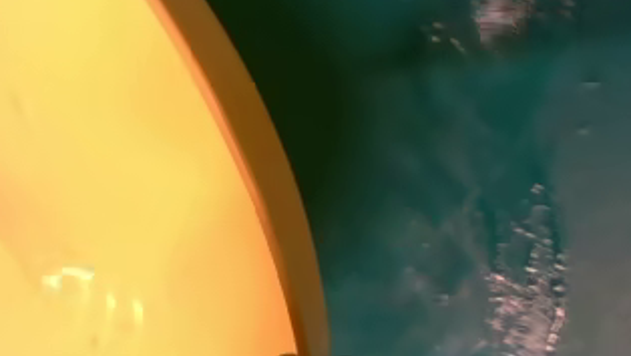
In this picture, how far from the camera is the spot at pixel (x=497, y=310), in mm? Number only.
149

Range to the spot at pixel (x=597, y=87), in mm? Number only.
121

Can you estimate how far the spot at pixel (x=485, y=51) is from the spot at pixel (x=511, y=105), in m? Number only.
0.012

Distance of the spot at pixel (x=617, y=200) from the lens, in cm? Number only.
12.8

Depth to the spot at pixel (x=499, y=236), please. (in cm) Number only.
14.2

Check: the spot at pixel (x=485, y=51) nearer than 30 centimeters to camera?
yes

